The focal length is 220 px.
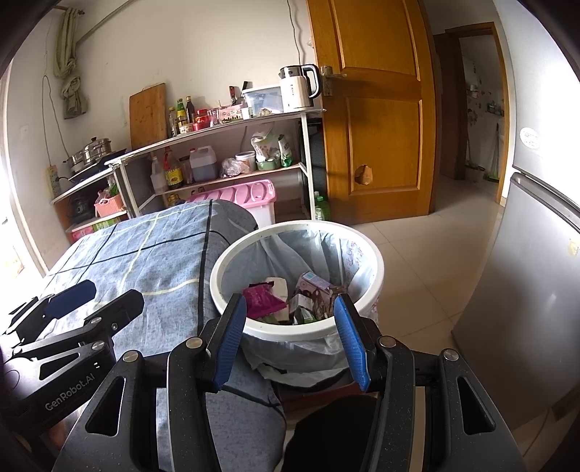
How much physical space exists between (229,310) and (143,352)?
18.9cm

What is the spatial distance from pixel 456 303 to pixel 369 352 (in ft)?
3.290

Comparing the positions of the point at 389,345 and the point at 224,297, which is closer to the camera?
the point at 389,345

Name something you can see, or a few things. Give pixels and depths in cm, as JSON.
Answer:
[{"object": "magenta packet", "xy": [259, 301], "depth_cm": 31.5}, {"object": "white trash bin", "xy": [370, 287], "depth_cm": 24.5}]

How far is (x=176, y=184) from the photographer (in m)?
1.291

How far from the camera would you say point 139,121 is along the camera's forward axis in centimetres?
110.9

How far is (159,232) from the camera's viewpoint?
46.0 centimetres

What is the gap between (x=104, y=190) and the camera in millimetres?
991

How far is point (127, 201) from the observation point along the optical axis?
100.2 cm

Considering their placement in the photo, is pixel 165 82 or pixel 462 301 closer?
pixel 462 301

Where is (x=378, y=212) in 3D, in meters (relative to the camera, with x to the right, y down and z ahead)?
(0.591, -0.207, 1.368)

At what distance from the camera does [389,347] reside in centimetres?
7.1

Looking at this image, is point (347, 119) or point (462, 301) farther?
point (347, 119)

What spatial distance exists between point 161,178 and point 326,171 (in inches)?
41.00

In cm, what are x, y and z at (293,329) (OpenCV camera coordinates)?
(0.5, 8.5, 21.2)

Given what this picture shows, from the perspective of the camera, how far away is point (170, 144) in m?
1.076

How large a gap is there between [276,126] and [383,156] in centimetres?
70.1

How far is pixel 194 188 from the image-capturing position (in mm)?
1381
